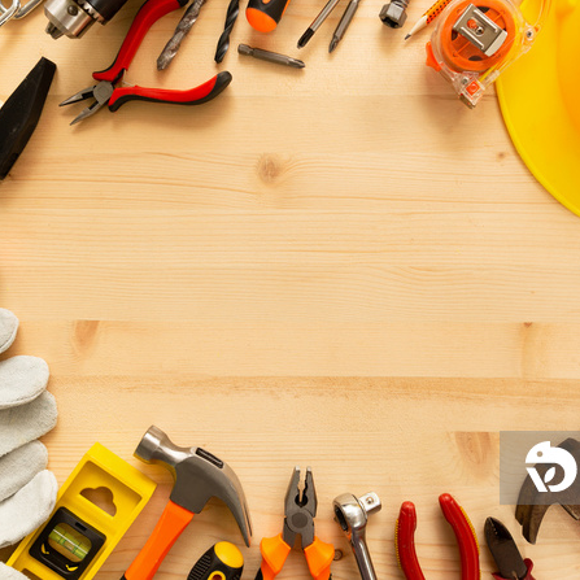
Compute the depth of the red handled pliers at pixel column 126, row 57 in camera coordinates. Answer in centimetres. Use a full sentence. The distance from the camera to the red handled pliers at pixel column 126, row 57 is 48.9 centimetres.
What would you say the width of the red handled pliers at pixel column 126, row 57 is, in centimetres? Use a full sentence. To grasp the red handled pliers at pixel column 126, row 57, the gripper must open about 6.1 centimetres.
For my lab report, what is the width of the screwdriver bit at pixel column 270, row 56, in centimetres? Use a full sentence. Side to side, the width of the screwdriver bit at pixel column 270, row 56 is about 0.8 centimetres.
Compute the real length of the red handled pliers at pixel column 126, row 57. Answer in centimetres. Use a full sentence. The real-world length of the red handled pliers at pixel column 126, row 57 comes to approximately 12.4 centimetres.
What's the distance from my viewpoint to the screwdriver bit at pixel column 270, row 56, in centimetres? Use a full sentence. Along the camera's viewing axis, the screwdriver bit at pixel column 270, row 56 is 49.1 centimetres out.
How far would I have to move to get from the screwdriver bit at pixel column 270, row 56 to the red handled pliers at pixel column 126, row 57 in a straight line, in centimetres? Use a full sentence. The straight-line distance between the screwdriver bit at pixel column 270, row 56 and the red handled pliers at pixel column 126, row 57 is 10.6 centimetres.
